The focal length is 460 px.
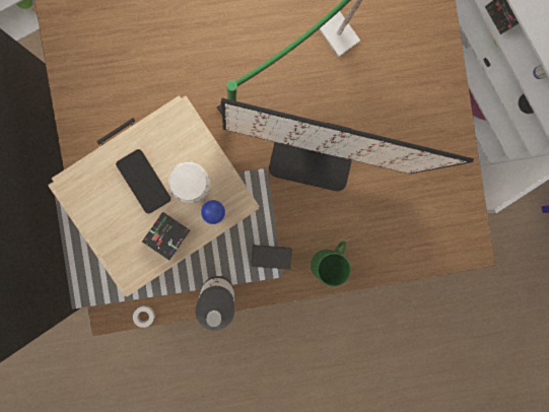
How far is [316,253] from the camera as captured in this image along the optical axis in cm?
126.5

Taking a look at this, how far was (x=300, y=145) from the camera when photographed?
3.738 ft

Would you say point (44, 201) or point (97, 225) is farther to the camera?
point (44, 201)

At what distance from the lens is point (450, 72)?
1.31 meters

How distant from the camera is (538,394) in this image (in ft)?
7.63

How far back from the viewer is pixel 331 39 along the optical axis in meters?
1.26

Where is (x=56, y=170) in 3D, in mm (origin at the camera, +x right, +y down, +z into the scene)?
(-841, -135, 1724)

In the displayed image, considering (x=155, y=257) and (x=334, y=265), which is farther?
(x=334, y=265)

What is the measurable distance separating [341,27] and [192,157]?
1.744 feet

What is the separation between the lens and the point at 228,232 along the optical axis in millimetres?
1243

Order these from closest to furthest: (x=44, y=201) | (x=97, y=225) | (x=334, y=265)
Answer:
(x=97, y=225)
(x=334, y=265)
(x=44, y=201)

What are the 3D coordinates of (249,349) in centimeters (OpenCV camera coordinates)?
(-12.2, 69.4, 218.4)

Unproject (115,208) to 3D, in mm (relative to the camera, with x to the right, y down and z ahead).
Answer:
(-373, 6, 1050)

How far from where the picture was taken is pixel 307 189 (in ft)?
4.15

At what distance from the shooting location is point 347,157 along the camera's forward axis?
3.829ft

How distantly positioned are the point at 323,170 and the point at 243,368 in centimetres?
130.8

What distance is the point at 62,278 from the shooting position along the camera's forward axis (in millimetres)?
1605

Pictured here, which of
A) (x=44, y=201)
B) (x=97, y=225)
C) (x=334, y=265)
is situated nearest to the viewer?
(x=97, y=225)

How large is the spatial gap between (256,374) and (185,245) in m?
1.34

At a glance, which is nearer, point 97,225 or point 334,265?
point 97,225

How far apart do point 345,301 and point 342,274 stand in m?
1.05

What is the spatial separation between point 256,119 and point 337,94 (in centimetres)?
41.5

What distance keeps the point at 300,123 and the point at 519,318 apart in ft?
6.51
